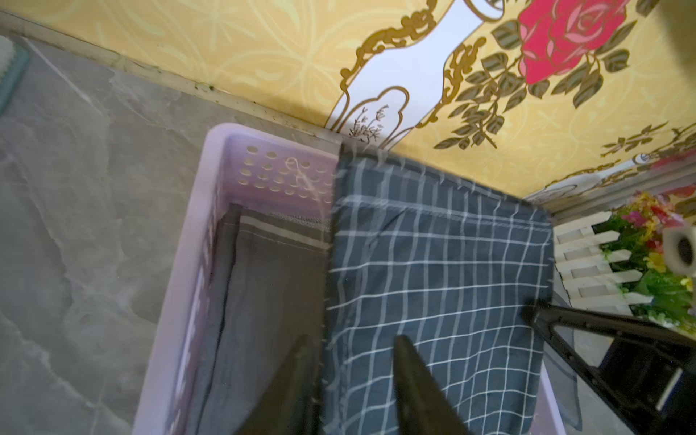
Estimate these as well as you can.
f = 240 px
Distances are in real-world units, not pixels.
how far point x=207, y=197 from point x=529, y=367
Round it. 28 centimeters
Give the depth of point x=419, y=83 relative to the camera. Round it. 31 centimeters
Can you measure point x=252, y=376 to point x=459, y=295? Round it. 16 centimeters
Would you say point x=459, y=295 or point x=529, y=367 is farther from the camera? point x=529, y=367
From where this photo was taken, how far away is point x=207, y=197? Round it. 15 centimeters
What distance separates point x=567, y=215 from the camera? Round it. 67 centimeters
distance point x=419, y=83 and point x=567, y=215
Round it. 65 centimeters
